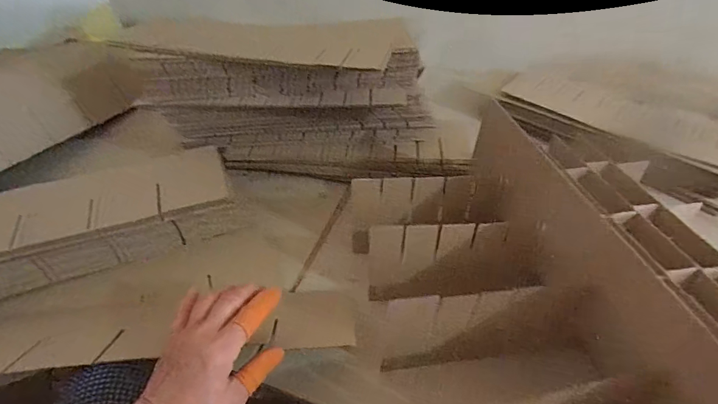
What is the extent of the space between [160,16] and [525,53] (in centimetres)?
106.1

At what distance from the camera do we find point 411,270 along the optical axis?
45.4cm

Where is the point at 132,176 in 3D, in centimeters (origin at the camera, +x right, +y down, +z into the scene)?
(-41.2, -4.7, 75.7)

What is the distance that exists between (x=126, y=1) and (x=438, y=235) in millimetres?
1190

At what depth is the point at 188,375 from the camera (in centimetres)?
30.4

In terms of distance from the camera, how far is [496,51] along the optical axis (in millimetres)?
1012

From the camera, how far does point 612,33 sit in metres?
0.929

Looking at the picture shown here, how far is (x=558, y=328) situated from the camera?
421 mm

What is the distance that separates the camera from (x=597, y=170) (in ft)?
1.621

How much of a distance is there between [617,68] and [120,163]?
3.466ft

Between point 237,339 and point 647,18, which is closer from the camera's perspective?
point 237,339

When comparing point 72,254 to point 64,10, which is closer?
point 72,254

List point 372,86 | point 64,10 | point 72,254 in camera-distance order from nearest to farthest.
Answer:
point 72,254 < point 372,86 < point 64,10

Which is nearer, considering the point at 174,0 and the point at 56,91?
the point at 56,91

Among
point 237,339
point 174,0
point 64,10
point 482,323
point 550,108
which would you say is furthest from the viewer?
point 174,0

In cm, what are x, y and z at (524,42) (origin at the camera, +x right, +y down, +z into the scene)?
(39.7, -38.3, 99.8)

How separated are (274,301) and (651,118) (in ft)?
2.208

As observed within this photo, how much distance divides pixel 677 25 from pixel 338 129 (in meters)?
0.781

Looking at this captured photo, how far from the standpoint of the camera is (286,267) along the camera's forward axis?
52.7cm

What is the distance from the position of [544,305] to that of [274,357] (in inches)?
10.74

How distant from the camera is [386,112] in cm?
61.3

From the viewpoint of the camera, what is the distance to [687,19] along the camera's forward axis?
854 millimetres

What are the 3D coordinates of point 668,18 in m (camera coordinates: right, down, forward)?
(0.648, -0.384, 0.872)
